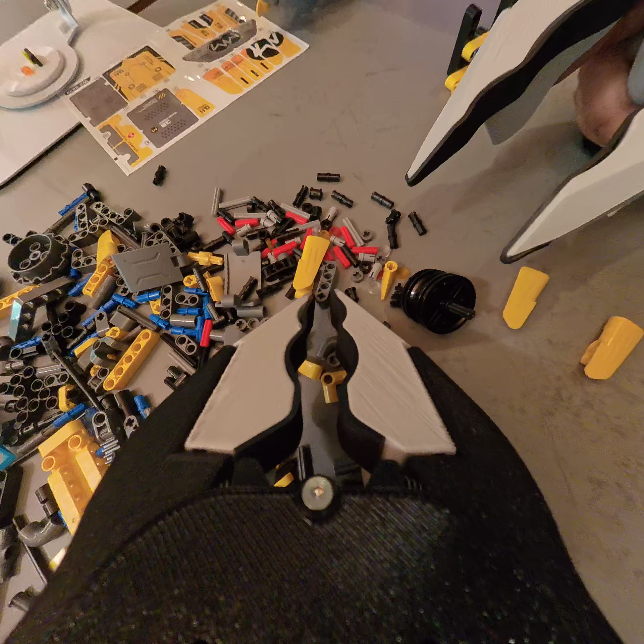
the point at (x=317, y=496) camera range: 2.1 inches
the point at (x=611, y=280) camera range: 6.0 inches
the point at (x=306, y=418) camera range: 5.8 inches
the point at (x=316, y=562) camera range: 1.7 inches
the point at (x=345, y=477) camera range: 5.3 inches
